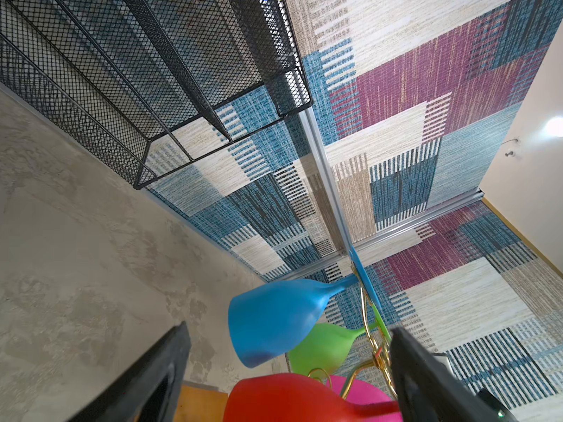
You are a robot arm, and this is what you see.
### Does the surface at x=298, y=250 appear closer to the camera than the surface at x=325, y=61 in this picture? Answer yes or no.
no

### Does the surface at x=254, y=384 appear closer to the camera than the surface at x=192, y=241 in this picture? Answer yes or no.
yes

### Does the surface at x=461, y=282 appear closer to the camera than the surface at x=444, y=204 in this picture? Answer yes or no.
yes

